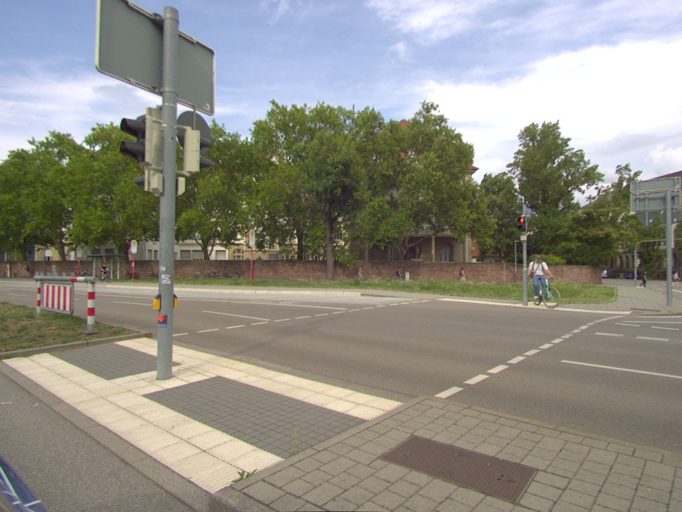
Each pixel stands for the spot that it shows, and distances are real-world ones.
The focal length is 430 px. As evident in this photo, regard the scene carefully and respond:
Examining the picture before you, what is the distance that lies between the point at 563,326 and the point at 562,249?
50342 mm

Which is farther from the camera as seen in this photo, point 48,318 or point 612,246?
point 612,246

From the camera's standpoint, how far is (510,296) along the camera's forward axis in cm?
1924

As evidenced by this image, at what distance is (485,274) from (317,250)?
18.6m

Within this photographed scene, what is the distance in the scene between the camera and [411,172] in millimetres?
42546

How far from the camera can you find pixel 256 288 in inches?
1059

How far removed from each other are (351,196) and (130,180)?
32338 mm

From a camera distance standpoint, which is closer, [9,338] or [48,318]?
[9,338]

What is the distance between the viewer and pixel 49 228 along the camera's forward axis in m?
53.6

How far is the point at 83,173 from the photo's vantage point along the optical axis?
150 ft

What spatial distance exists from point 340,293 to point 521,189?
176 ft

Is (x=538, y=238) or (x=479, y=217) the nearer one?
(x=479, y=217)

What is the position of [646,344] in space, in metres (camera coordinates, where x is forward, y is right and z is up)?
(7.44, 5.28, -1.49)

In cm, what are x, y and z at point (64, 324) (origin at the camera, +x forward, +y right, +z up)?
(938, -616, -148)

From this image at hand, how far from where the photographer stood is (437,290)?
21.5 m

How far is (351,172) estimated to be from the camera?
2650cm

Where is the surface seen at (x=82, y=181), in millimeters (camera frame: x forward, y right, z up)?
(45839, -28091, 7874)

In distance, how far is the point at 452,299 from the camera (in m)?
17.6

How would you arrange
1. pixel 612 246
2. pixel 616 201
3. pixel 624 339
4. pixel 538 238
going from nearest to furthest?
1. pixel 624 339
2. pixel 612 246
3. pixel 616 201
4. pixel 538 238

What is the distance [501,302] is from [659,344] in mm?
9239

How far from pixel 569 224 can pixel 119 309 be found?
199 ft

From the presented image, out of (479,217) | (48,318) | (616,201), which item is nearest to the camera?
(48,318)

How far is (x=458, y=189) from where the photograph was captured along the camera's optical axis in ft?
141
